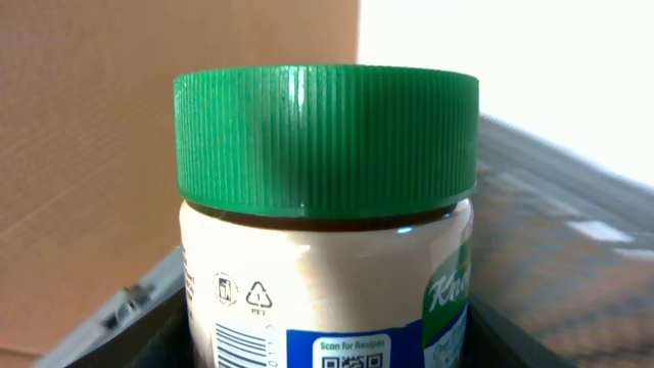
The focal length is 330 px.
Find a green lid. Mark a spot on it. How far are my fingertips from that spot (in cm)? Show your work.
Where the fingertips would meet: pixel (326, 302), depth ≈ 9.5 cm
Green lid: pixel (312, 141), depth ≈ 5.7 cm
Ahead = object depth − fingertip depth = 5.7 − 9.5 = -3.8 cm
Right of the fingertips ≈ -0.2 cm
Down from the fingertips ≈ -4.1 cm
Total distance = √(ahead² + right² + down²) = √((-3.8)² + (-0.2)² + (-4.1)²) = 5.6 cm
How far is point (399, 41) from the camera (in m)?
0.510
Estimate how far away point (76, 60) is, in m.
0.287
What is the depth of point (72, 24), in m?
0.278
